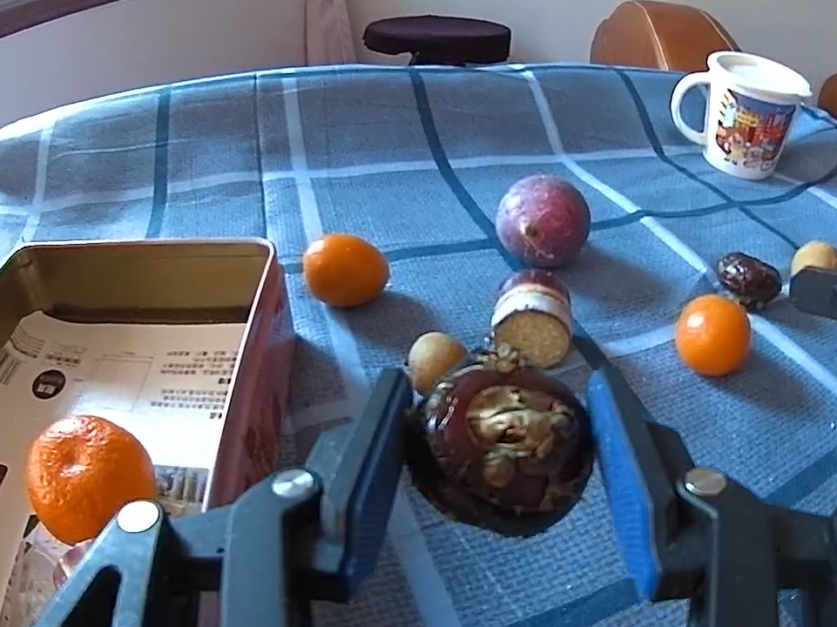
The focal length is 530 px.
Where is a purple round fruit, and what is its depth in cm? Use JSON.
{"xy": [541, 219], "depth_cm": 27.7}
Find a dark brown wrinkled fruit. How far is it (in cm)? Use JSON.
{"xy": [497, 447], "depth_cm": 10.1}
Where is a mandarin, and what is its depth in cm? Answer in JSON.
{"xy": [715, 328], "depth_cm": 22.3}
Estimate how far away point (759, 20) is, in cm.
221.4
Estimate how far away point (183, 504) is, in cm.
14.6
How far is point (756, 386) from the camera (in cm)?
22.8
